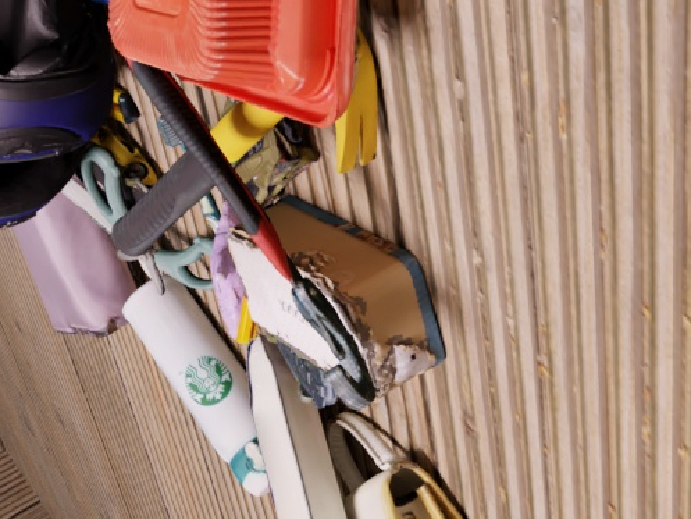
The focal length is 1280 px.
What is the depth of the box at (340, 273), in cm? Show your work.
Edges: (272, 204), (399, 385)
True span across the line of sight ≈ 14.8 cm
Apparent span = √((399 - 272)² + (385 - 204)²) = 221 px
Distance from the camera = focal length · true span / apparent span = 1280 · 14.8 / 221 = 85.7 cm
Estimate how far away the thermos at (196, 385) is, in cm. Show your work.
Edges: (133, 292), (267, 492)
True span across the line of sight ≈ 22.5 cm
Apparent span = √((267 - 133)² + (492 - 292)²) = 241 px
Distance from the camera = focal length · true span / apparent span = 1280 · 22.5 / 241 = 119.5 cm
